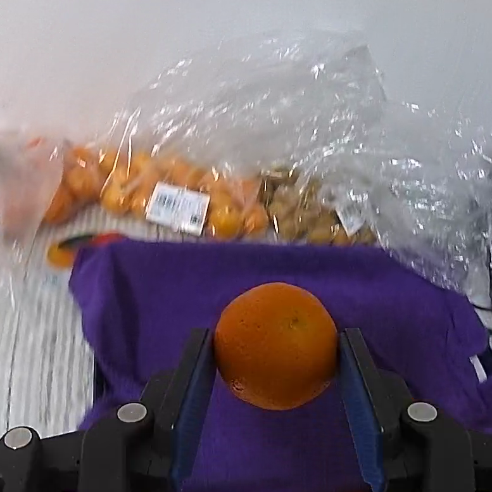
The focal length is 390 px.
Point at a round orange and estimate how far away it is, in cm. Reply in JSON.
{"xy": [276, 335], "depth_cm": 10.8}
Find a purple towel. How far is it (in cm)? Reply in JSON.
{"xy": [142, 296], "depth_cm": 29.5}
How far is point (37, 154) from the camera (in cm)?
31.7
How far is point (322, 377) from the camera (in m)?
0.110
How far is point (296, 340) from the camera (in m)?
0.108
